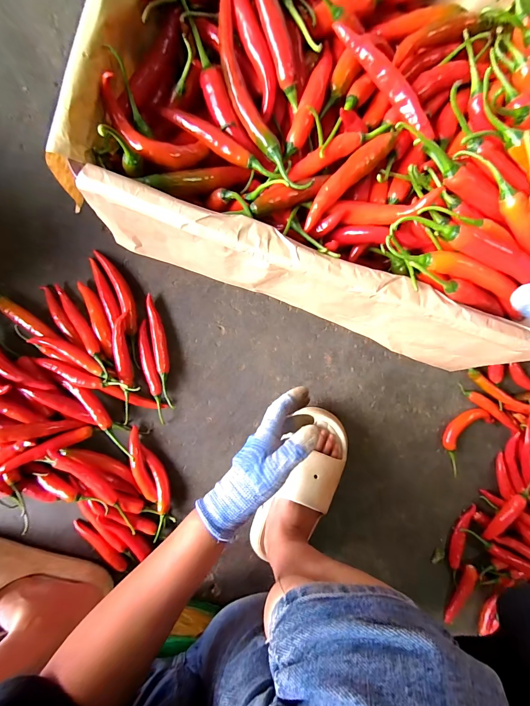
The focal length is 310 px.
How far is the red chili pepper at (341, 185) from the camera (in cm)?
27.5
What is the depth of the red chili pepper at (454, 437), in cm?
50.4
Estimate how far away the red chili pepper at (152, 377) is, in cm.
45.0
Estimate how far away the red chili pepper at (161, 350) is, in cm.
44.7
